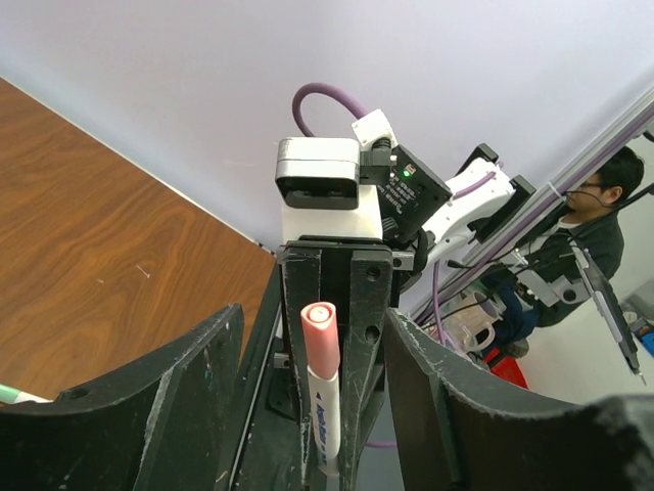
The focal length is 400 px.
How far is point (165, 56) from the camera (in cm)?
68.6
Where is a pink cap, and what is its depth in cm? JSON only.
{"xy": [319, 316], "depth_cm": 14.2}
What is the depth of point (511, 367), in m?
2.361
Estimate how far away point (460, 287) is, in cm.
83.2
